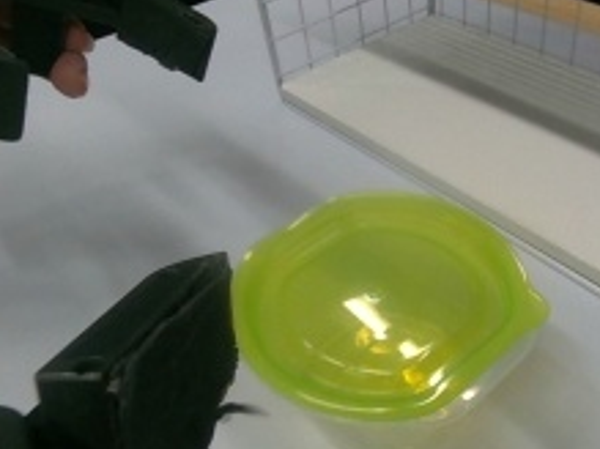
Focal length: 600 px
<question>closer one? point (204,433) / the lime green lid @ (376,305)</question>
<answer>point (204,433)</answer>
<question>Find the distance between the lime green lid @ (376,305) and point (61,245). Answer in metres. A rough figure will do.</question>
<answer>0.22 metres</answer>
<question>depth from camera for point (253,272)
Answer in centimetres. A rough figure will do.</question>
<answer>23 centimetres</answer>
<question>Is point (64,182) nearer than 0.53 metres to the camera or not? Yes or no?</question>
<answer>yes</answer>
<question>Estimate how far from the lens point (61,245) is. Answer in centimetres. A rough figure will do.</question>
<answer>36 centimetres</answer>
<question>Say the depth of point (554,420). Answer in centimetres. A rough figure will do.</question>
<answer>22 centimetres</answer>
